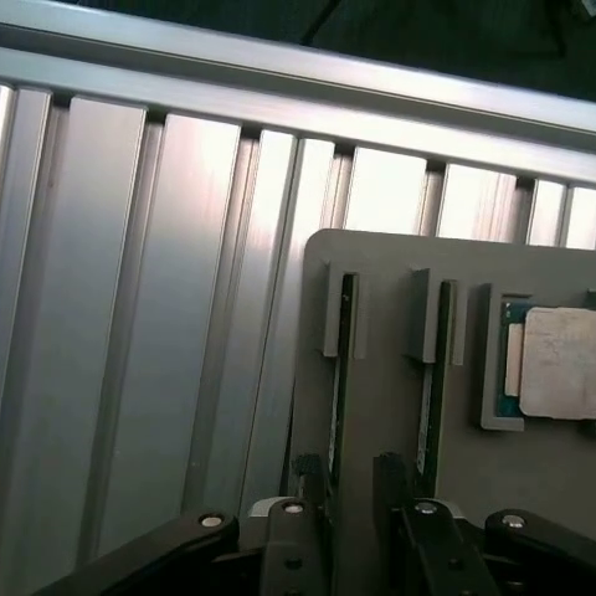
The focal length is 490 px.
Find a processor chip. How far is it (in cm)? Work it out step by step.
Location: (569, 363)
Opposite edges: (562, 418), (570, 308)
Span in pixels = √((570 − 562)² + (418 − 308)²) = 110 px
True span ≈ 4.3 cm
Depth = focal length × true span ÷ span in pixels = 490 × 4.3 ÷ 110 = 19.2 cm
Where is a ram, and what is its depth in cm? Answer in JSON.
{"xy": [344, 360], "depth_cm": 17.9}
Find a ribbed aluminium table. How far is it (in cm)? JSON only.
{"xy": [108, 311], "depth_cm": 20.1}
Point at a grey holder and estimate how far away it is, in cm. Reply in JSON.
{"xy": [530, 466], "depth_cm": 20.2}
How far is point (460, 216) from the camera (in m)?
0.207
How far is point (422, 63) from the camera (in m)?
1.041
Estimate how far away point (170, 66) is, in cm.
20.1
